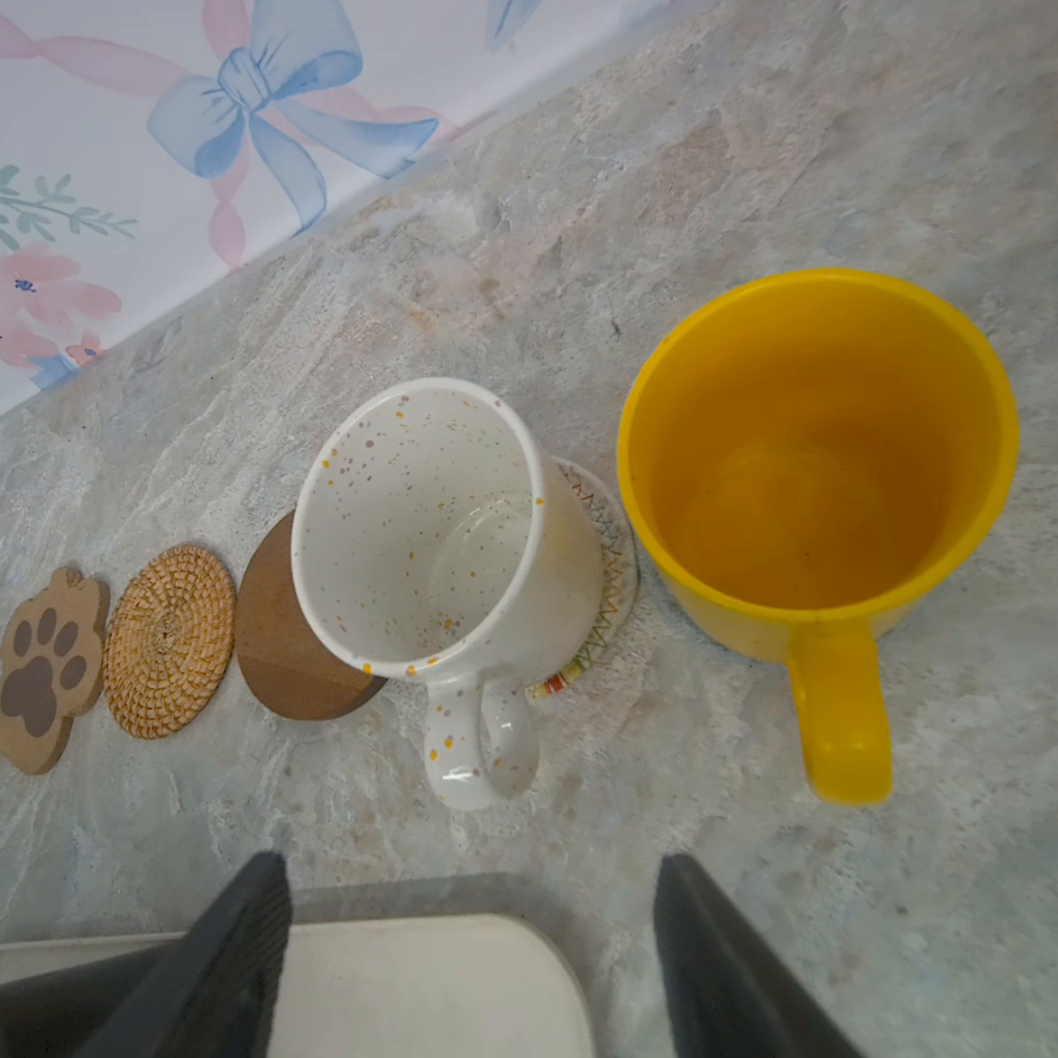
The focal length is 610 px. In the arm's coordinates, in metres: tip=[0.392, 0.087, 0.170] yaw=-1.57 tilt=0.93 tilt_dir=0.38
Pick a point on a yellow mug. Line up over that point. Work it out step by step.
Yellow mug: pixel (814, 456)
Going straight down, the gripper lands at: (649, 831)
Offset right in the image ≈ 0.076 m
Offset up in the image ≈ 0.118 m
Image right, in the arm's axes = (cos(yaw), sin(yaw)) = (cos(-1.57), sin(-1.57)) = (0.001, -1.000)
Image up, in the arm's axes = (-sin(yaw), cos(yaw)) = (1.000, 0.001)
Move = offset right * image right + offset up * image up = 0.076 * (0.001, -1.000) + 0.118 * (1.000, 0.001) = (0.118, -0.076) m
Target = tip + move = (0.392, 0.087) + (0.118, -0.076) = (0.510, 0.011) m
Distance to move = sqrt(0.118^2 + (-0.076)^2) = 0.140 m
Lined up before the move (within 0.02 m)? 0.140 >= 0.02, so no
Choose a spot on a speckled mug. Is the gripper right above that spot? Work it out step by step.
Speckled mug: pixel (446, 543)
Going straight down, the gripper lands at: (649, 831)
Offset right in the image ≈ -0.075 m
Offset up in the image ≈ 0.113 m
Image right, in the arm's axes = (cos(yaw), sin(yaw)) = (cos(-1.57), sin(-1.57)) = (0.001, -1.000)
Image up, in the arm's axes = (-sin(yaw), cos(yaw)) = (1.000, 0.001)
Move = offset right * image right + offset up * image up = -0.075 * (0.001, -1.000) + 0.113 * (1.000, 0.001) = (0.113, 0.075) m
Target = tip + move = (0.392, 0.087) + (0.113, 0.075) = (0.505, 0.162) m
Distance to move = sqrt(0.113^2 + 0.075^2) = 0.136 m
Lined up (within 0.02 m)? 0.136 >= 0.02, so no
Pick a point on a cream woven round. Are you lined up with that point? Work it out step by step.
Cream woven round: pixel (170, 640)
Going straight down, the gripper lands at: (649, 831)
Offset right in the image ≈ -0.266 m
Offset up in the image ≈ 0.094 m
Image right, in the arm's axes = (cos(yaw), sin(yaw)) = (cos(-1.57), sin(-1.57)) = (0.001, -1.000)
Image up, in the arm's axes = (-sin(yaw), cos(yaw)) = (1.000, 0.001)
Move = offset right * image right + offset up * image up = -0.266 * (0.001, -1.000) + 0.094 * (1.000, 0.001) = (0.094, 0.266) m
Target = tip + move = (0.392, 0.087) + (0.094, 0.266) = (0.486, 0.353) m
Distance to move = sqrt(0.094^2 + 0.266^2) = 0.282 m
Lined up (within 0.02 m)? 0.282 >= 0.02, so no
